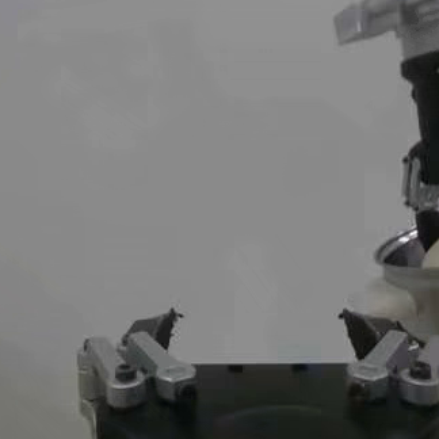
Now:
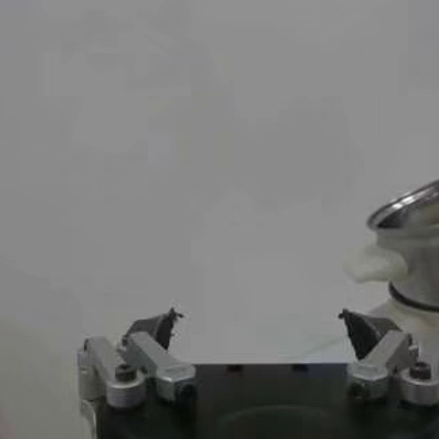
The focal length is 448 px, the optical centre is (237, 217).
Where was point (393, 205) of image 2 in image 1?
[400, 238]
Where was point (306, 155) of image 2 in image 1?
[311, 180]
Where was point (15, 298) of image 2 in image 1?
[10, 315]
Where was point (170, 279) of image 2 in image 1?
[168, 301]
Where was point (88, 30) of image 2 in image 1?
[97, 47]
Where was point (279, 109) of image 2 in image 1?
[286, 133]
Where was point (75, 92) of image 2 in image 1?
[81, 109]
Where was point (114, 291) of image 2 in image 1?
[111, 312]
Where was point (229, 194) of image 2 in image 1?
[232, 217]
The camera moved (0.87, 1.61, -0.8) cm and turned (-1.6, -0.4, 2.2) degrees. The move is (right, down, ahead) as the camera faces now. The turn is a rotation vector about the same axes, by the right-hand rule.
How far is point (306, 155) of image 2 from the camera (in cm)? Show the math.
Same point in image 1: (311, 180)
Lens distortion: small
Corrected for the turn = (311, 180) rotated by (1.6, 0.4, -2.2) degrees = (313, 164)
Parallax in y = 164 - 155 = 9 px, too small to triangulate
Estimated depth: about 70.8 cm
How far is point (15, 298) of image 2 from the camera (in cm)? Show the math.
Same point in image 1: (10, 315)
Lens distortion: small
Corrected for the turn = (10, 315) rotated by (1.6, 0.4, -2.2) degrees = (19, 310)
Parallax in y = 310 - 298 = 12 px
Pixels from centre = 310 - 217 = 93 px
Depth = (focal length * move down - pixels from centre * move ahead) / parallax = (448 * 1.61 - 93 * (-0.8)) / 12 = (721.28 - (-74.4)) / 12 = 795.68 / 12 = 66.3 cm
